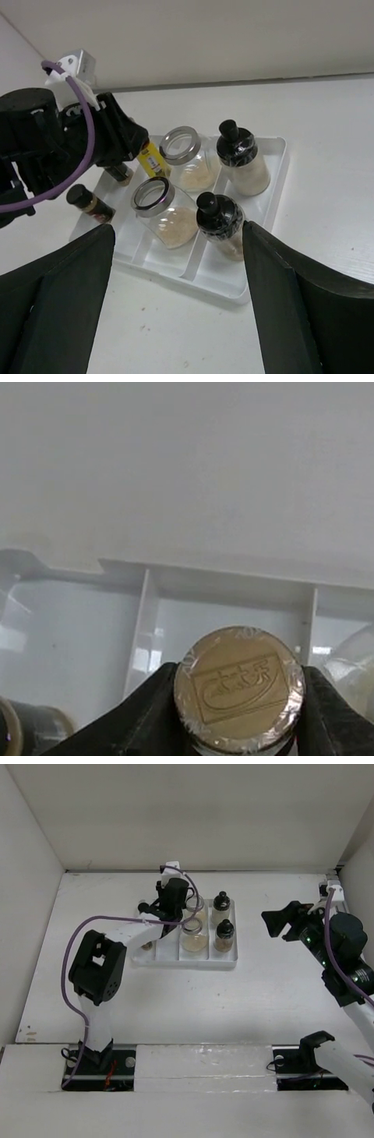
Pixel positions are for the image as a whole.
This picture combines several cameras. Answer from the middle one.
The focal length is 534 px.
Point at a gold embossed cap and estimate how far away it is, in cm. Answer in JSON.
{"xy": [238, 680], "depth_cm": 11.2}
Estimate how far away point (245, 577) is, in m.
0.252
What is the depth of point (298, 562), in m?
0.290
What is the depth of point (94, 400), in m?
0.314
